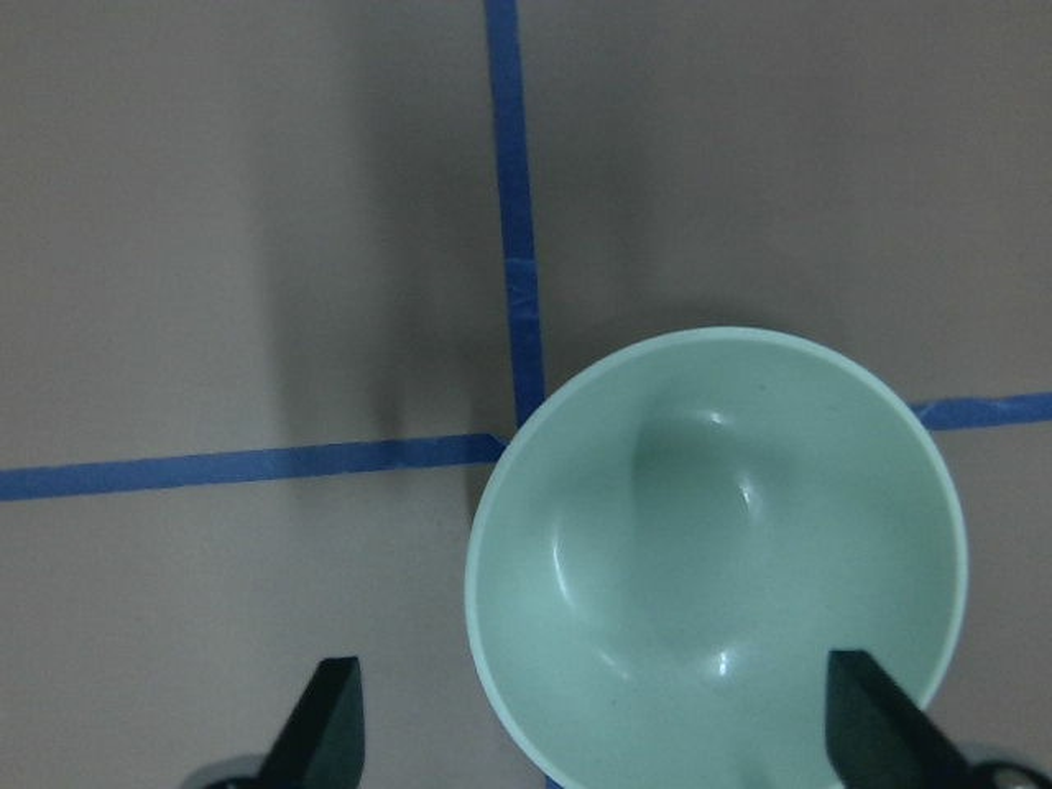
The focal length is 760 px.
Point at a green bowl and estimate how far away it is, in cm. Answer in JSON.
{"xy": [725, 508], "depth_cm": 24.7}
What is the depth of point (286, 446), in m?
0.240
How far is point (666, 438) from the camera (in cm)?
24.1
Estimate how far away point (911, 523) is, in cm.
21.1
